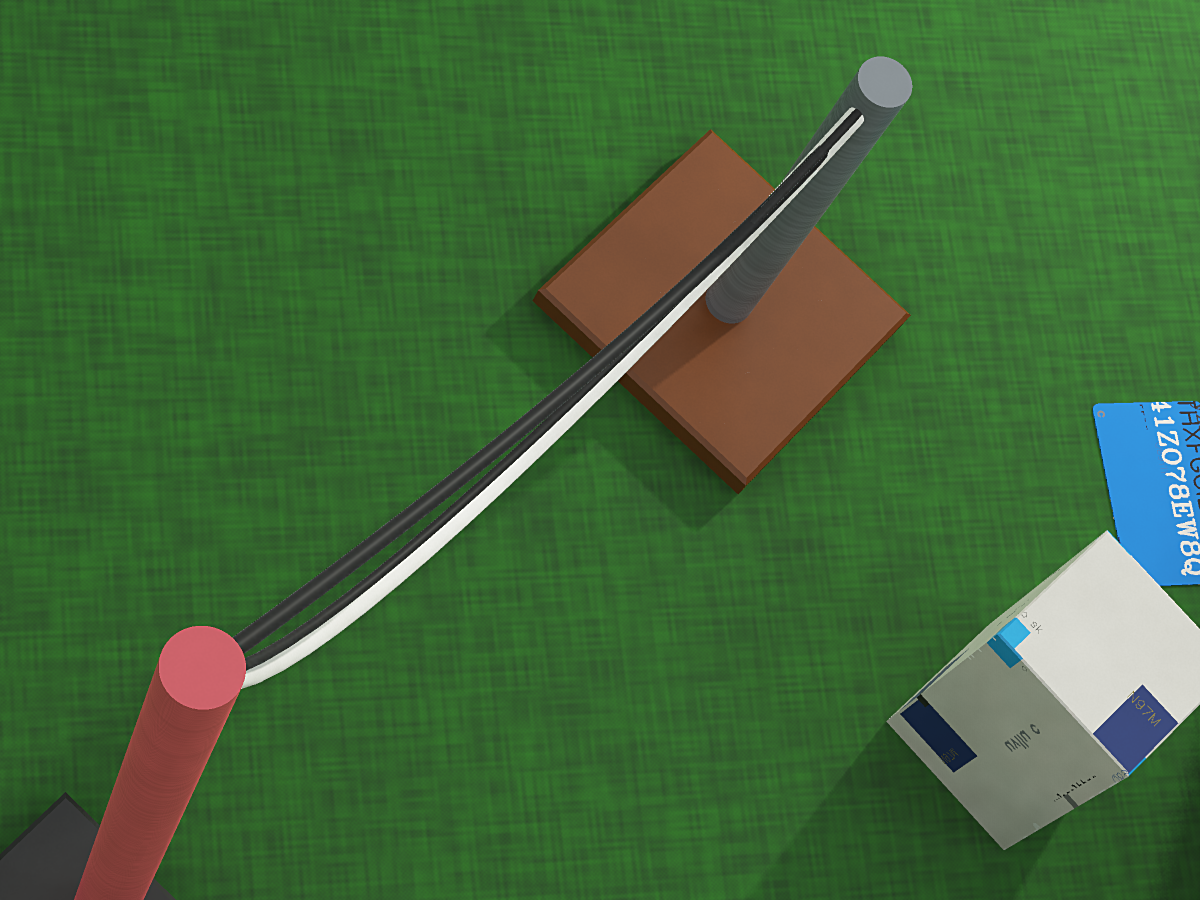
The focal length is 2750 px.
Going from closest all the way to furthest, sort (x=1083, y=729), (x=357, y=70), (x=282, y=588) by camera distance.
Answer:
1. (x=1083, y=729)
2. (x=282, y=588)
3. (x=357, y=70)

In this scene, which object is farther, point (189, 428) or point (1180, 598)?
point (1180, 598)

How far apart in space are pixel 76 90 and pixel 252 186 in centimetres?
8.4

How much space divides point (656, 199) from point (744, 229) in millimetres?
194

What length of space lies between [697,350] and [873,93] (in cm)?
19.9

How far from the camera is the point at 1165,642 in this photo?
1.050m

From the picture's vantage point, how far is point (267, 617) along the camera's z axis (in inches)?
30.03

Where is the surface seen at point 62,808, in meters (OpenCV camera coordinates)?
(-0.202, 0.135, 1.033)

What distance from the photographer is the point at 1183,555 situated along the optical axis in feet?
3.966

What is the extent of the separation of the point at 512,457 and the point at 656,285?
244mm

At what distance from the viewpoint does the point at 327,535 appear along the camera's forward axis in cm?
111.4

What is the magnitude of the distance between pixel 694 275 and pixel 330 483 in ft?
0.699

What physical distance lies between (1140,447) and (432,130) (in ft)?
1.127

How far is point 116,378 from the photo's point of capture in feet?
3.661

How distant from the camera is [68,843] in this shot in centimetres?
102.9

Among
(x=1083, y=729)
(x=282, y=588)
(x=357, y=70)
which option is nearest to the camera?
(x=1083, y=729)

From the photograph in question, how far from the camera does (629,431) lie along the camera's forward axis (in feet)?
3.820

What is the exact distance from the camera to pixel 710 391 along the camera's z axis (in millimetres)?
1164

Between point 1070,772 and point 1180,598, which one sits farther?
point 1180,598

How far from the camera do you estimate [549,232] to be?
118.9cm

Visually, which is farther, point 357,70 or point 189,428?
point 357,70

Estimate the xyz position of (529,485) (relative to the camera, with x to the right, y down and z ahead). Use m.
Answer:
(-0.029, 0.015, 1.144)

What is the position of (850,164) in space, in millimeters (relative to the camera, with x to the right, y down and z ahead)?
(95, -108, 1042)
